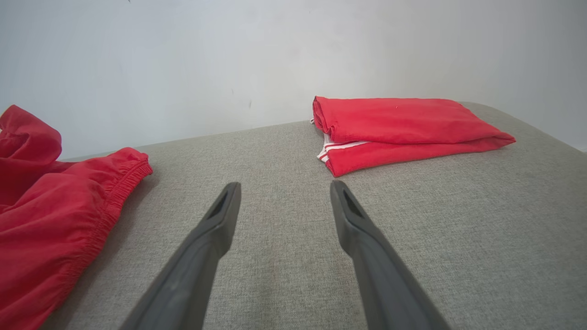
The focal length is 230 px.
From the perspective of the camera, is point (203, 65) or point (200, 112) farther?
point (200, 112)

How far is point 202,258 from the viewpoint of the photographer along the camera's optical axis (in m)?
0.071

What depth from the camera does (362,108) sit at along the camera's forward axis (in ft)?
0.965

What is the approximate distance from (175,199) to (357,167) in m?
0.194

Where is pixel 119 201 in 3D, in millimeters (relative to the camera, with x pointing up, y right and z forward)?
(-19, -167, 211)

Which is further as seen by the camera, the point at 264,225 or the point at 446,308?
the point at 264,225

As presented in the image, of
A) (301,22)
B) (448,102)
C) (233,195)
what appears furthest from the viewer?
(301,22)

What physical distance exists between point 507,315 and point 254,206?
0.639 feet

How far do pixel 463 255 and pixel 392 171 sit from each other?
100 millimetres

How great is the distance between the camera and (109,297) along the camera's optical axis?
0.533 ft

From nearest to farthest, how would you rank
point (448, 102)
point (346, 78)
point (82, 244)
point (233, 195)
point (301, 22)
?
point (233, 195), point (82, 244), point (448, 102), point (301, 22), point (346, 78)

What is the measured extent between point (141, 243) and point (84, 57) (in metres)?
0.524

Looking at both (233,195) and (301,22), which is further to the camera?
(301,22)

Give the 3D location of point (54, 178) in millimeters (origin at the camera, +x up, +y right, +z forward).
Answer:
(2, -209, 187)

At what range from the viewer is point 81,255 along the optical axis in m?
0.162

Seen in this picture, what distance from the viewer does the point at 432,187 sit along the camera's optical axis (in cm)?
20.5

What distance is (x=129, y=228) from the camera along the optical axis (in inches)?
8.46

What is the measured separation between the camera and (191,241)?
0.076 meters

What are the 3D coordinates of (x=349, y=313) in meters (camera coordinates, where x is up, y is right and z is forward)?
(-0.081, 0.034, 0.136)

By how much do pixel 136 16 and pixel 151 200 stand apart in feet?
1.362

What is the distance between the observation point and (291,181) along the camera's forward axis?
9.32 inches

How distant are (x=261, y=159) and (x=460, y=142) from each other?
22.7 cm

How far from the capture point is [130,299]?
15.9 cm
